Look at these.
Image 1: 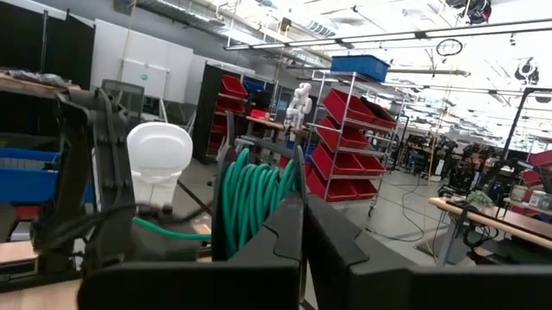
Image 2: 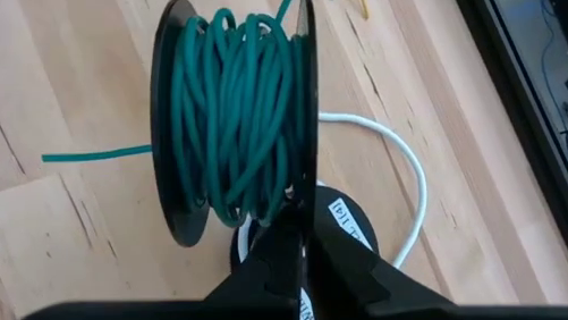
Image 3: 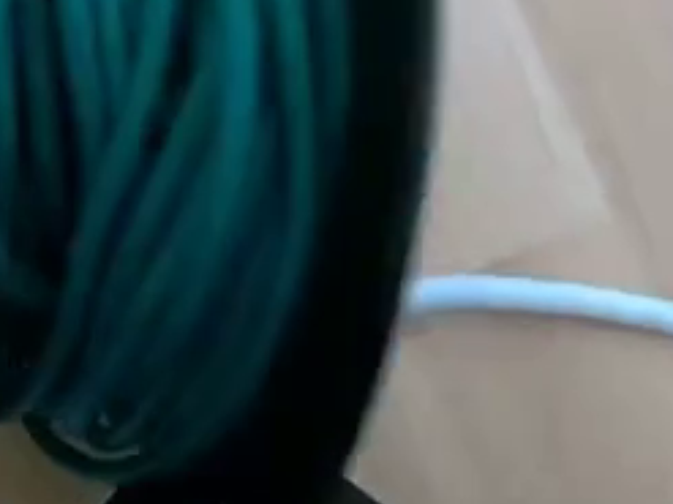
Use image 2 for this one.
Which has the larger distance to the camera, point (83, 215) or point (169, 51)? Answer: It would be point (83, 215).
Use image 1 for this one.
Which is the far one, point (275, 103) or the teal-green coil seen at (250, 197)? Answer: It's point (275, 103).
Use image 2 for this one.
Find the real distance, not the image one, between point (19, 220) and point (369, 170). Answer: Somewhere around 0.19 m.
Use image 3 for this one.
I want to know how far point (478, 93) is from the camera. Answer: I'd estimate 0.14 m.
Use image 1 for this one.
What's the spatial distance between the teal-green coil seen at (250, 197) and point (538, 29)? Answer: Roughly 4.62 m in a straight line.
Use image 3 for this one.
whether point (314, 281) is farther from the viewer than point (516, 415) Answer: nope
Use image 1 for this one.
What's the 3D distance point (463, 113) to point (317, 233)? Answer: I'd say 5.80 m.
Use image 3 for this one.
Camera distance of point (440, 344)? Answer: The camera is 0.13 m from point (440, 344).
